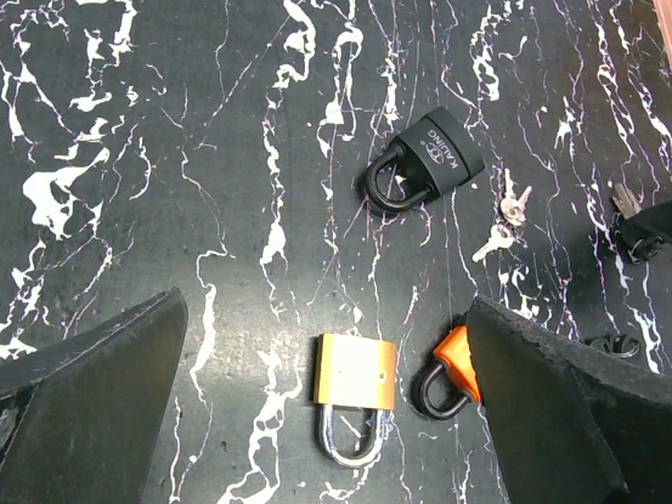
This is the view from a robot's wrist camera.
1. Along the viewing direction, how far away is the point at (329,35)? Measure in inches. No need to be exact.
14 inches
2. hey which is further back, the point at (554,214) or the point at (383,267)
The point at (554,214)
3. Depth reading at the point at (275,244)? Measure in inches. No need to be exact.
12 inches
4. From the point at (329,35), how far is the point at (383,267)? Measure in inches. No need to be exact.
7 inches
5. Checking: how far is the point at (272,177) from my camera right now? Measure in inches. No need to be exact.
12 inches
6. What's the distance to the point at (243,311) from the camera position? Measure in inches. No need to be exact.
11 inches
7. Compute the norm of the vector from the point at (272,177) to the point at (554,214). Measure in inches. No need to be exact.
9 inches
